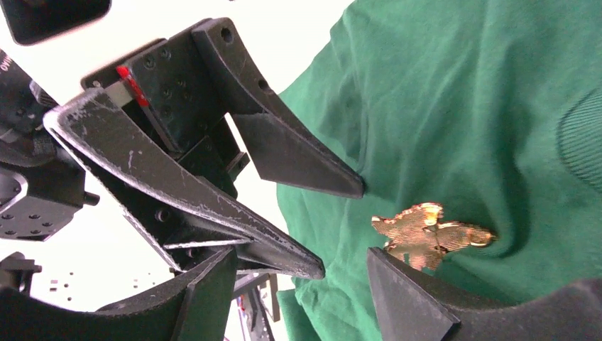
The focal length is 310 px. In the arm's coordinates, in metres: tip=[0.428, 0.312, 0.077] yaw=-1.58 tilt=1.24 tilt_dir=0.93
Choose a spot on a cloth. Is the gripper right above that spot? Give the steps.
Cloth: at (446, 92)
Spot straight below the gripper: (301, 250)
Gap right in the image ~ 0.034 m
Gap up in the image ~ 0.072 m
Image right, in the arm's axes = (cos(yaw), sin(yaw)) = (cos(-1.58), sin(-1.58)) = (-0.009, -1.000)
Image up, in the arm's axes = (-sin(yaw), cos(yaw)) = (1.000, -0.009)
Move = gap right * image right + gap up * image up = 0.034 * (-0.009, -1.000) + 0.072 * (1.000, -0.009) = (0.072, -0.035) m
New position = tip + move = (0.428, 0.312) + (0.072, -0.035) = (0.500, 0.277) m
Distance to move = sqrt(0.072**2 + (-0.035)**2) = 0.080 m
Lined up (within 0.02 m)? 0.080 >= 0.02, so no
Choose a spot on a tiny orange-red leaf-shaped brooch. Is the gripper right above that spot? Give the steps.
Tiny orange-red leaf-shaped brooch: at (423, 238)
Spot straight below the gripper: (301, 250)
Gap right in the image ~ 0.033 m
Gap up in the image ~ 0.010 m
Image right, in the arm's axes = (cos(yaw), sin(yaw)) = (cos(-1.58), sin(-1.58)) = (-0.009, -1.000)
Image up, in the arm's axes = (-sin(yaw), cos(yaw)) = (1.000, -0.009)
Move = gap right * image right + gap up * image up = 0.033 * (-0.009, -1.000) + 0.010 * (1.000, -0.009) = (0.010, -0.033) m
New position = tip + move = (0.428, 0.312) + (0.010, -0.033) = (0.438, 0.279) m
Distance to move = sqrt(0.010**2 + (-0.033)**2) = 0.034 m
Lined up (within 0.02 m)? 0.034 >= 0.02, so no
